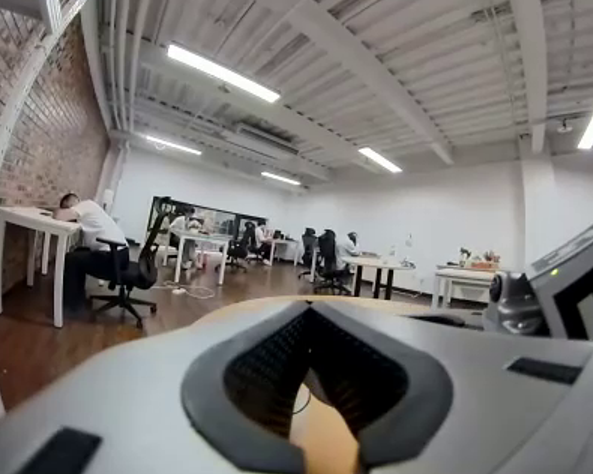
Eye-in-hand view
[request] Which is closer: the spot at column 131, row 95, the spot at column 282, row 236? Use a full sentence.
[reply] Of the spot at column 131, row 95 and the spot at column 282, row 236, the shallower in depth is the spot at column 131, row 95.
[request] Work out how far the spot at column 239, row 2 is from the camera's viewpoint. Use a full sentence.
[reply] From where the picture was taken, the spot at column 239, row 2 is about 119 centimetres away.
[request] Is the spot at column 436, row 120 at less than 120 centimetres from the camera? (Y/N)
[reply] N
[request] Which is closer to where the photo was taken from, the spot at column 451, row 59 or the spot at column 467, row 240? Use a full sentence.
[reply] The nearer to the camera, of the spot at column 451, row 59 and the spot at column 467, row 240, is the spot at column 451, row 59.
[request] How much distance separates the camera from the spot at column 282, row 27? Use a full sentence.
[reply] The image puts the spot at column 282, row 27 at a depth of 145 centimetres.
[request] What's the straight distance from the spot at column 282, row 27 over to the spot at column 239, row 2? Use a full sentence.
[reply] A string stretched from the spot at column 282, row 27 to the spot at column 239, row 2 would measure 44 centimetres.
